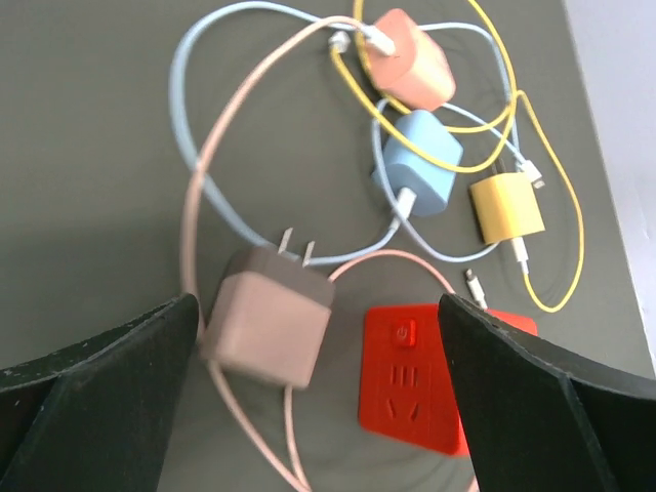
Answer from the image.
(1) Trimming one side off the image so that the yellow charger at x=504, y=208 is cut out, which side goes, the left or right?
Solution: right
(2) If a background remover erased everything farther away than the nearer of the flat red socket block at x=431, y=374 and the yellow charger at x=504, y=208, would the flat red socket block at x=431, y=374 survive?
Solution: yes
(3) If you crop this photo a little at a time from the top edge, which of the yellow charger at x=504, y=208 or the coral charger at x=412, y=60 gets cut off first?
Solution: the coral charger
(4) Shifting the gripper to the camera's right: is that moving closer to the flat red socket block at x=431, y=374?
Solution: yes
